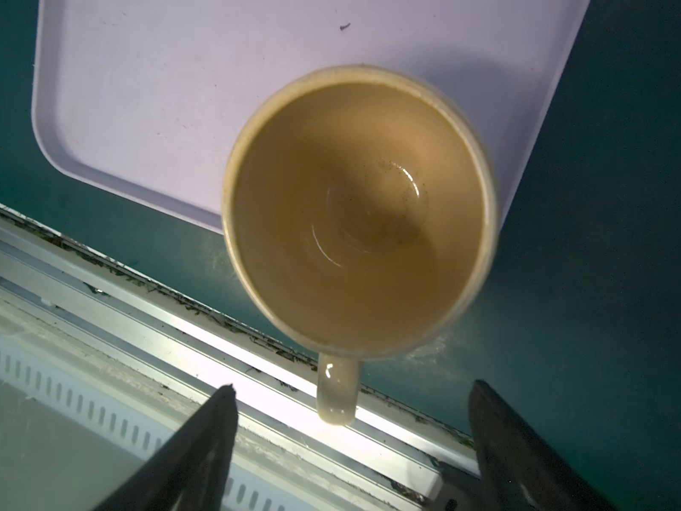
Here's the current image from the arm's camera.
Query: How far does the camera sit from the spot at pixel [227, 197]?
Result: Approximately 0.094m
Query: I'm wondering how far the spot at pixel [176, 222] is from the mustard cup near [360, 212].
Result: Approximately 0.134m
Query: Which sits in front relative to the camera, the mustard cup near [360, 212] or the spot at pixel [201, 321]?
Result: The mustard cup near [360, 212]
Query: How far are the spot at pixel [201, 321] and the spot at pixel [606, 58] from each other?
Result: Approximately 0.285m
